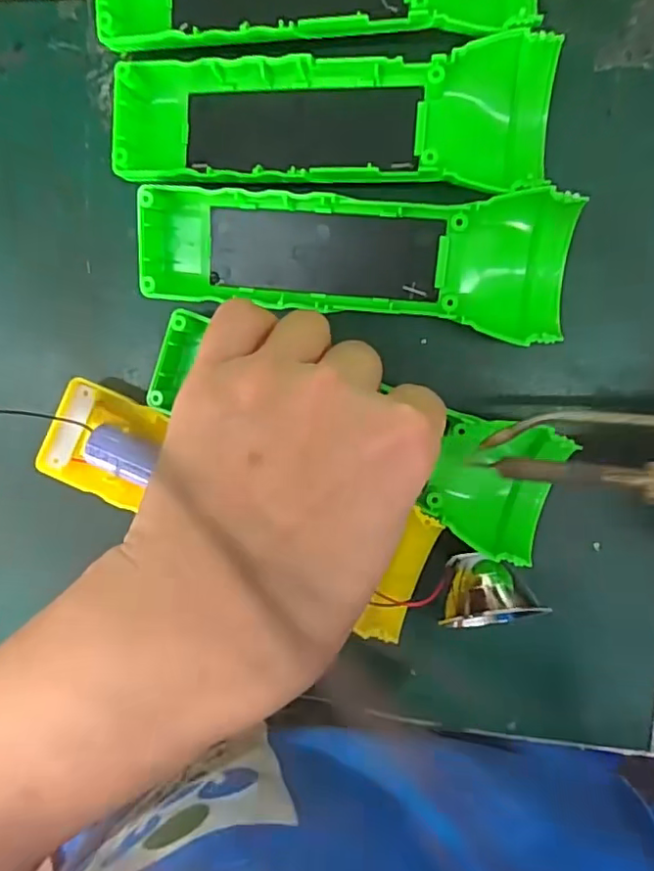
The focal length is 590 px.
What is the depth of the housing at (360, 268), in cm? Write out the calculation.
Edges: (140, 265), (566, 265)
Actual size: about 16.2 cm
Size in the image = 566 - 140 = 426 px
Depth = focal length * actual size / size in the image = 590 * 16.2 / 426 = 22.4 cm
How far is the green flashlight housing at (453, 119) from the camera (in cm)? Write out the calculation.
Edges: (114, 108), (548, 108)
Actual size: about 16.2 cm
Size in the image = 548 - 114 = 434 px
Depth = focal length * actual size / size in the image = 590 * 16.2 / 434 = 22.0 cm
